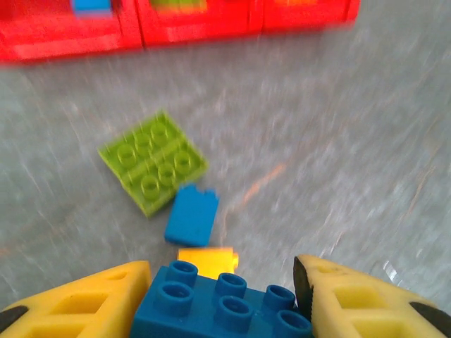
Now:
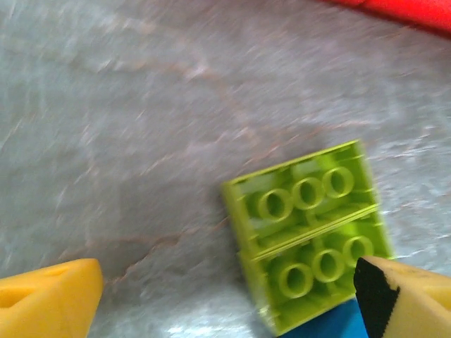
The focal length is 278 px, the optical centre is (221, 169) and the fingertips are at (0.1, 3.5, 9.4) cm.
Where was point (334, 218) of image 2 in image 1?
[162, 150]
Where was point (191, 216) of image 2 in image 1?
[93, 182]
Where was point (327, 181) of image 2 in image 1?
[154, 134]
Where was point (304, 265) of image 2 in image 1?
[153, 178]
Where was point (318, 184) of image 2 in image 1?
[148, 136]
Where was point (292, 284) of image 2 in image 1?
[150, 189]
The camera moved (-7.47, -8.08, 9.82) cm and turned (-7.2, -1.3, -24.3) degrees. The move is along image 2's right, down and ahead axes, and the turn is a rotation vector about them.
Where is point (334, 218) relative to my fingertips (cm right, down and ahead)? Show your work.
Same point in image 1: (162, 150)
Lens distortion: small
Corrected for the turn = (162, 150) rotated by (7.2, 1.3, 24.3) degrees = (188, 94)
Disparity in x = 188 - 334 = -146 px
Pixels from centre = 188 - 221 = -33 px
Depth = (focal length * move right - pixels from centre * move ahead) / disparity = (278 * (-7.47) - (-33) * 9.82) / (-146) = (-2076.66 - (-324.06)) / (-146) = -1752.6 / (-146) = 12.0 cm
Right of the camera = (x - centre x) * depth / focal length = (334 - 221) * 12.0 / 278 = 4.9 cm
Down from the camera = (y - centre y) * depth / focal length = (218 - 169) * 12.0 / 278 = 2.1 cm
Offset = (right, down, depth) - fingertips = (4.9, 2.1, 12.0) - (0.1, 3.5, 9.4) = (4.8, -1.4, 2.6) cm
Between the fingers? no
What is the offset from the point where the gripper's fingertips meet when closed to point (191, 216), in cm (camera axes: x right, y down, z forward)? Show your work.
Same point in image 1: (93, 182)
Lens distortion: small
Corrected for the turn = (93, 182) rotated by (7.2, 1.3, 24.3) degrees = (112, 95)
Disparity in y = 95 - 216 = -121 px
Pixels from centre = 95 - 169 = -74 px
Depth = (focal length * move down - pixels from centre * move ahead) / disparity = (278 * (-8.08) - (-74) * 9.82) / (-121) = (-2246.24 - (-726.68)) / (-121) = -1519.56 / (-121) = 12.6 cm
Right of the camera = (x - centre x) * depth / focal length = (191 - 221) * 12.6 / 278 = -1.4 cm
Down from the camera = (y - centre y) * depth / focal length = (216 - 169) * 12.6 / 278 = 2.1 cm
Offset = (right, down, depth) - fingertips = (-1.4, 2.1, 12.6) - (0.1, 3.5, 9.4) = (-1.5, -1.4, 3.2) cm
Between the fingers? no
